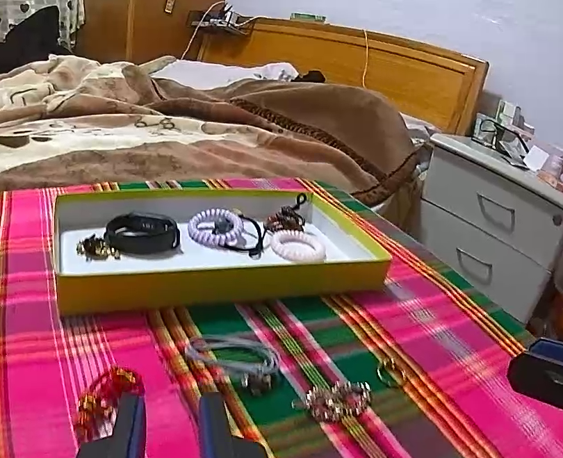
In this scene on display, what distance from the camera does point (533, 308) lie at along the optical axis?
88.4 centimetres

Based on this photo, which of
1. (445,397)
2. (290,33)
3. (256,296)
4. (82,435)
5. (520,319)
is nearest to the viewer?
(82,435)

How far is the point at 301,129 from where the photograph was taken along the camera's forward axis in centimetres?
109.5

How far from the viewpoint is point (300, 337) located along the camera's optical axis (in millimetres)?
297

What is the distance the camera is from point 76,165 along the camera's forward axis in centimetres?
68.7

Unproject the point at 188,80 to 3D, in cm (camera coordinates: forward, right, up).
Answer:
(164.3, -34.8, 61.1)

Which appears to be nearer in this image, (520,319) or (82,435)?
(82,435)

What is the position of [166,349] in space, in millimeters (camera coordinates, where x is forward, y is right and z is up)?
(253, -71, -76)

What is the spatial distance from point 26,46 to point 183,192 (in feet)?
7.59

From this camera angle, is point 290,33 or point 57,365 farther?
point 290,33

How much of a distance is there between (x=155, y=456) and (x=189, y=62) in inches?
74.95

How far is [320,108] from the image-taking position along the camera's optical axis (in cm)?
109.4

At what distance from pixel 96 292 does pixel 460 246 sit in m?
0.93

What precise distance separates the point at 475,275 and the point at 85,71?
1.36 meters

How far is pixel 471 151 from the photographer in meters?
0.96

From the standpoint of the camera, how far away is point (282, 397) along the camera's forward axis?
239 mm

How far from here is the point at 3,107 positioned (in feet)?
3.43

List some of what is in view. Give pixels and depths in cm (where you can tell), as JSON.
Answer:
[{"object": "pink coil tie", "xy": [298, 246]}, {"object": "grey hair tie", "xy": [231, 352]}, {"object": "black band", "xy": [142, 231]}, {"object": "red bead bracelet", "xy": [104, 395]}, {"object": "silver chain", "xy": [333, 399]}, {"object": "brown blanket", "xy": [42, 135], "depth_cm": 79.4}]
